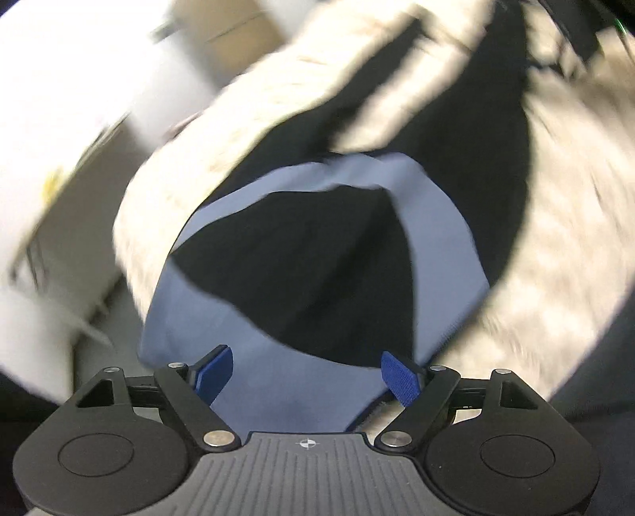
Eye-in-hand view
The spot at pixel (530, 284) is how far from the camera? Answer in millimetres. Approximately 159 millimetres.
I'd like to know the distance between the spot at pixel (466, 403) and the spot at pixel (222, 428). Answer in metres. My estimate is 0.076 metres.
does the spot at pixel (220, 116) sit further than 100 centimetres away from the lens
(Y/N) N
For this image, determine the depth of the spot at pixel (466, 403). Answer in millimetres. Its depth is about 83 millimetres.
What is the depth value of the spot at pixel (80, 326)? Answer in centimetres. Approximately 152.2 centimetres.
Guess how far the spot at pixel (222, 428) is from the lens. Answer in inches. Roughly 2.6 inches.
